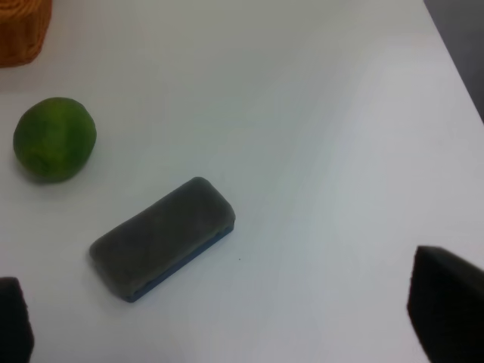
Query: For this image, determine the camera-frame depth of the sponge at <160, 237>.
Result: Depth: 29.3 centimetres.
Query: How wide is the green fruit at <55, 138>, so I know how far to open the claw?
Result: It's about 5.6 centimetres across.
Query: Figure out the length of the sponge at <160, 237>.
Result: Looks like 9.4 centimetres.
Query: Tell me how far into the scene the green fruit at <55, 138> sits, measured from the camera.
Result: 30.4 centimetres or so.
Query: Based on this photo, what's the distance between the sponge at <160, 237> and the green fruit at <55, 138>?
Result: Close to 9.6 centimetres.
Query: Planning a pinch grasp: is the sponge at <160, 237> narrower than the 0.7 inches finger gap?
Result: no
